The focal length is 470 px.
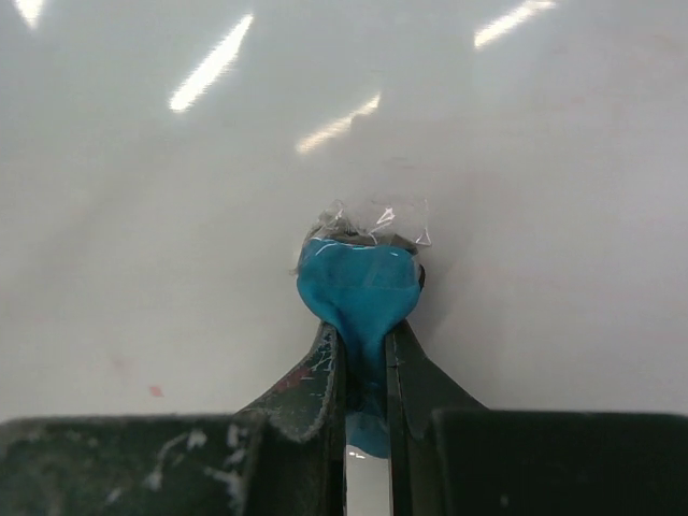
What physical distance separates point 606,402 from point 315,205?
0.119m

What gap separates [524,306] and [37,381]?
0.654ft

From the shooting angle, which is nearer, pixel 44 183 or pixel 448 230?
pixel 448 230

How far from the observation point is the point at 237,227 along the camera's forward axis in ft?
0.513

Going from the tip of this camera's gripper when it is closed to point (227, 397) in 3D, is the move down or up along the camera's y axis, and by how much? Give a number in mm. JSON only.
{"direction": "down", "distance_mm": 33}

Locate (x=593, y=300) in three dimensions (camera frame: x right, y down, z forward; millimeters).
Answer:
(78, 13, 138)

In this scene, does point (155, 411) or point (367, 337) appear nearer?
point (367, 337)

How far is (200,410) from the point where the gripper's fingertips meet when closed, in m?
0.090

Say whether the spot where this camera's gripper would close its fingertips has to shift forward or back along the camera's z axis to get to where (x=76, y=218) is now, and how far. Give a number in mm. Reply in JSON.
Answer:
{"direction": "forward", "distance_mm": 20}

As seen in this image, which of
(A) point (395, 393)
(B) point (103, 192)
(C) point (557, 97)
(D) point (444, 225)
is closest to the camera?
(A) point (395, 393)

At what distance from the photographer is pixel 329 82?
132 mm

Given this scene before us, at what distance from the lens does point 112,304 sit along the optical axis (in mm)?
181

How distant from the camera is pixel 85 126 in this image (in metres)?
0.154

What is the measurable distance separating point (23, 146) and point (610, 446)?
0.614 ft

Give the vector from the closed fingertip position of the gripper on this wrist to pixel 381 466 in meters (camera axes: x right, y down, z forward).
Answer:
(0.004, 0.061, 0.035)

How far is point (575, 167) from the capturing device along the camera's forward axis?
125 mm

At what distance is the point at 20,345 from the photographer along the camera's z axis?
0.200 metres

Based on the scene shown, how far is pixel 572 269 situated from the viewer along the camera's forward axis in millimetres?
136

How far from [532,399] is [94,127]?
0.170 meters

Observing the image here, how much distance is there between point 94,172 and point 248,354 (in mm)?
81

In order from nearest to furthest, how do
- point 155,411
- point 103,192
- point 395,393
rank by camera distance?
point 395,393
point 103,192
point 155,411

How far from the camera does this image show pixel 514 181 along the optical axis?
5.12 inches

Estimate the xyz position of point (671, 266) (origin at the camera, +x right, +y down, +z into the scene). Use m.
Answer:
(0.097, 0.002, 0.128)

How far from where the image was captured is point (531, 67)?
11.8cm

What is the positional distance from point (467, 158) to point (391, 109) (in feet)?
0.084

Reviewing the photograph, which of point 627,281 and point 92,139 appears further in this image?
point 92,139

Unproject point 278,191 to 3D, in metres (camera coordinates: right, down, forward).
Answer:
(-0.020, -0.021, 0.148)
